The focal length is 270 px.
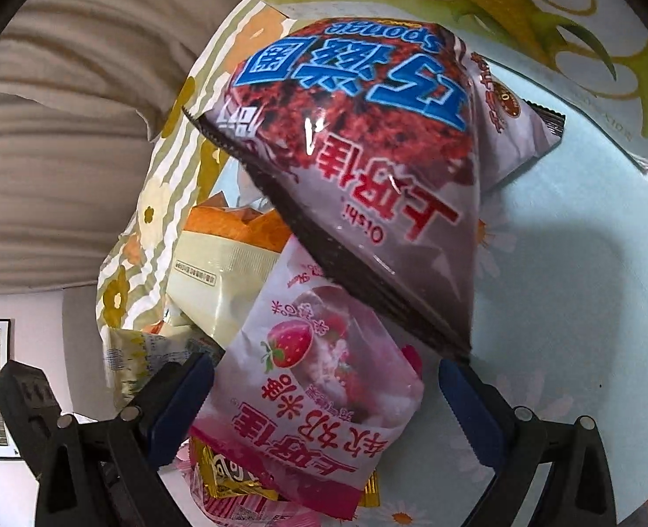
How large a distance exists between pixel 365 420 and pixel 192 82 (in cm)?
111.2

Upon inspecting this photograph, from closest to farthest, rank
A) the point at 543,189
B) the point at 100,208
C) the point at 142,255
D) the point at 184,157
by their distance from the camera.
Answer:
1. the point at 543,189
2. the point at 184,157
3. the point at 142,255
4. the point at 100,208

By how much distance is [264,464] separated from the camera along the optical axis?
0.093 meters

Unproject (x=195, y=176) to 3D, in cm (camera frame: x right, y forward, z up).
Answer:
(-35.8, 66.9, 24.7)

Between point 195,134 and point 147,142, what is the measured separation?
585mm

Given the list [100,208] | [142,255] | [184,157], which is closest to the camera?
[184,157]

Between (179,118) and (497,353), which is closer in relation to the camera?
(497,353)

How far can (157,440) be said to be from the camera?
0.054 metres

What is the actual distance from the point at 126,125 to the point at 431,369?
1422mm

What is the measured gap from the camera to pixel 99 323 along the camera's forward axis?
973 mm

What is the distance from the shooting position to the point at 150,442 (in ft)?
0.169

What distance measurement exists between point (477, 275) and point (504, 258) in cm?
1.5

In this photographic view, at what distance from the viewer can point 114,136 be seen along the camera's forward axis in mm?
866

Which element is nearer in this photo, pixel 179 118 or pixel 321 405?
pixel 321 405

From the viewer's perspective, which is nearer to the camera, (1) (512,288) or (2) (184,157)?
(1) (512,288)

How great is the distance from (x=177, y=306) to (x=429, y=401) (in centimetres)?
15.3

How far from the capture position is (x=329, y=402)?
0.316 feet

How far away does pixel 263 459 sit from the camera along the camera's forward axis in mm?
94

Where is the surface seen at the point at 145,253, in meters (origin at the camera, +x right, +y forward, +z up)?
(-0.710, 0.902, 0.051)

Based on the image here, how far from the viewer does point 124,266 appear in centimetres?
97.0

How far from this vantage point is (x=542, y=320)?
0.088 metres

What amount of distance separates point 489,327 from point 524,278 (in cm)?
2.8

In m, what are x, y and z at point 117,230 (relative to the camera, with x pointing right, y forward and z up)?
(-1.226, 1.251, 0.215)
